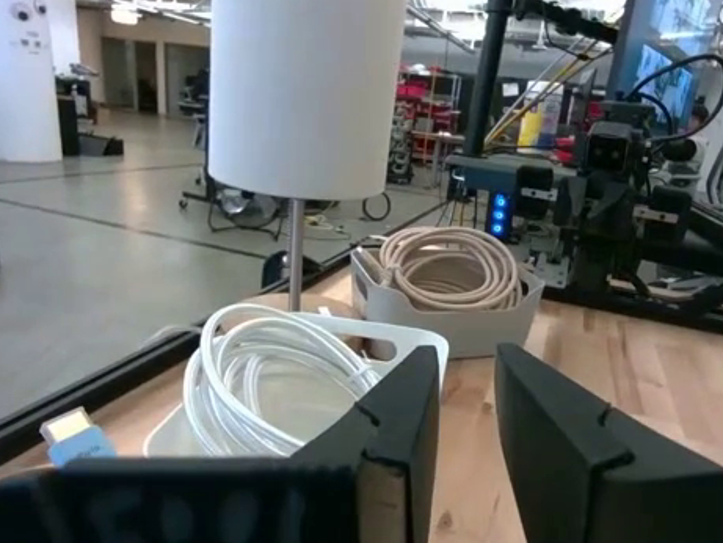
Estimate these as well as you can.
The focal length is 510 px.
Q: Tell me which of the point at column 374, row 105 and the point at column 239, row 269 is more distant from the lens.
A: the point at column 239, row 269
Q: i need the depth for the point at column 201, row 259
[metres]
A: 2.89 m
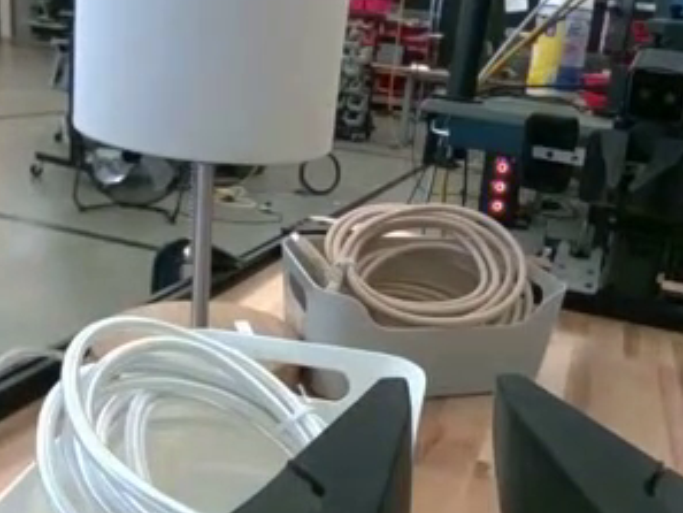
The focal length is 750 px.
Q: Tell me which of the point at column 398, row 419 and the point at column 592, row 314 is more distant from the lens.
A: the point at column 592, row 314
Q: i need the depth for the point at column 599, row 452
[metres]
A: 0.08 m
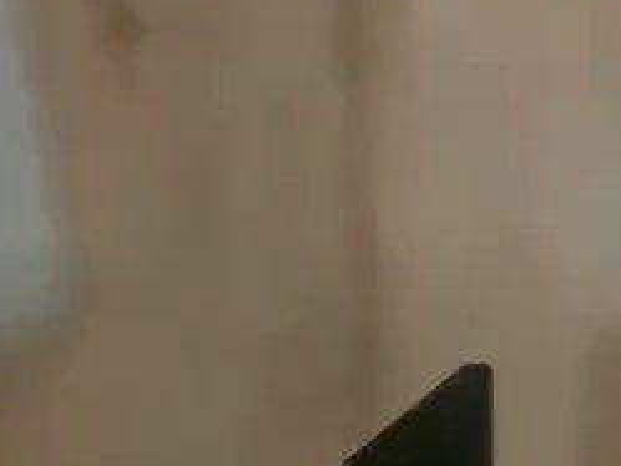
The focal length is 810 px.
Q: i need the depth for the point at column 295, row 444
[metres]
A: 0.22 m
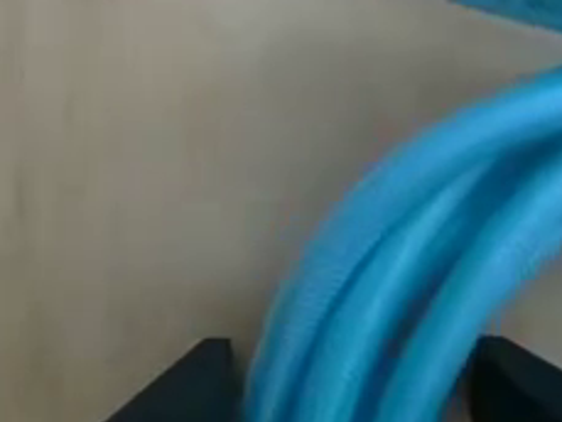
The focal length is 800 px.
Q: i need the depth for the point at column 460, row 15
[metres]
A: 0.11 m
